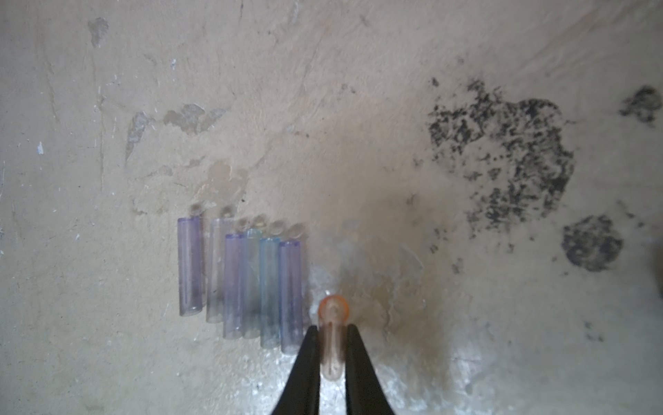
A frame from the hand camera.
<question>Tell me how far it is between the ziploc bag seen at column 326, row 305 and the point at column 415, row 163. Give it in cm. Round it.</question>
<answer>The camera can't see the ziploc bag from here.</answer>
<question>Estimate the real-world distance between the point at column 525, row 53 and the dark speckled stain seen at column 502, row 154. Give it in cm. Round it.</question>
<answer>4cm</answer>
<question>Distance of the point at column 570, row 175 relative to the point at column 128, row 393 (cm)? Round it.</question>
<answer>25cm</answer>
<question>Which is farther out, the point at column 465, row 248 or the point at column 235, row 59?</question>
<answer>The point at column 235, row 59</answer>
